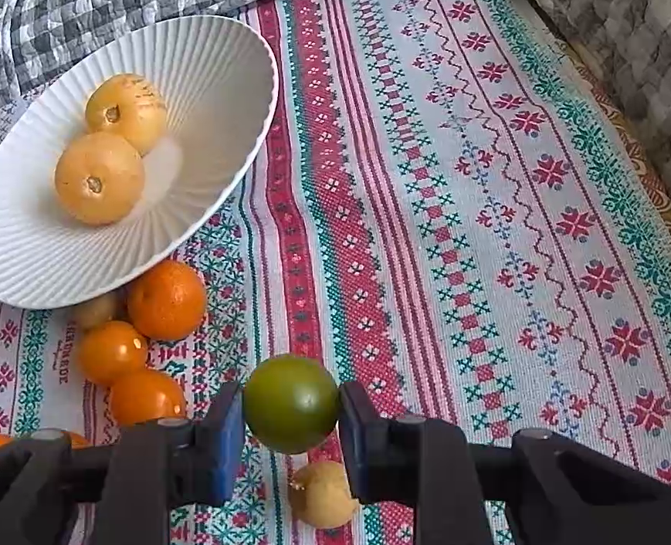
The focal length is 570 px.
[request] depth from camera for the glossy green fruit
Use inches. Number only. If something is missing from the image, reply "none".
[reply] 5.2
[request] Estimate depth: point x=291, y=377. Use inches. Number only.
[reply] 5.3
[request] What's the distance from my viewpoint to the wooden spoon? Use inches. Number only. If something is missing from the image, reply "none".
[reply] none
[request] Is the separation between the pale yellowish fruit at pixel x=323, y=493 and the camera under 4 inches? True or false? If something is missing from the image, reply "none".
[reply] False
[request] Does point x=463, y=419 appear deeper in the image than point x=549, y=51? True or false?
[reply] False
